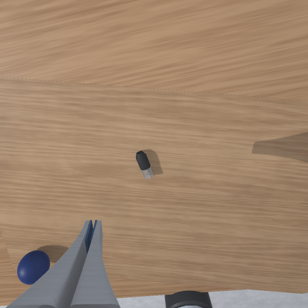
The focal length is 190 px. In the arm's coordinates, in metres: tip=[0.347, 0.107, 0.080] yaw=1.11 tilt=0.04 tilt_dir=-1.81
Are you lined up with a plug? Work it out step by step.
Plug: at (144, 164)
Spot straight below the gripper: (115, 150)
Offset right in the picture ≈ 0.037 m
Offset up in the picture ≈ -0.013 m
Picture right, in the arm's axes = (cos(yaw), sin(yaw)) = (cos(1.11), sin(1.11)) = (0.445, 0.896)
Picture up, in the arm's axes = (-sin(yaw), cos(yaw)) = (-0.896, 0.445)
Move = offset right × picture right + offset up × picture up = 0.037 × (0.445, 0.896) + (-0.013) × (-0.896, 0.445) = (0.028, 0.027) m
Target = tip + move = (0.347, 0.107) + (0.028, 0.027) = (0.375, 0.134) m
Distance to move = √(0.028² + 0.027²) = 0.039 m
Lined up (within 0.02 m)? 0.039 ≥ 0.02, so no
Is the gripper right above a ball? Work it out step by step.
Ball: at (32, 266)
Spot straight below the gripper: (115, 150)
Offset right in the picture ≈ -0.132 m
Offset up in the picture ≈ -0.183 m
Picture right, in the arm's axes = (cos(yaw), sin(yaw)) = (cos(1.11), sin(1.11)) = (0.445, 0.896)
Picture up, in the arm's axes = (-sin(yaw), cos(yaw)) = (-0.896, 0.445)
Move = offset right × picture right + offset up × picture up = -0.132 × (0.445, 0.896) + (-0.183) × (-0.896, 0.445) = (0.105, -0.200) m
Target = tip + move = (0.347, 0.107) + (0.105, -0.200) = (0.452, -0.093) m
Distance to move = √(0.105² + (-0.200)²) = 0.226 m
Lined up (within 0.02 m)? 0.226 ≥ 0.02, so no
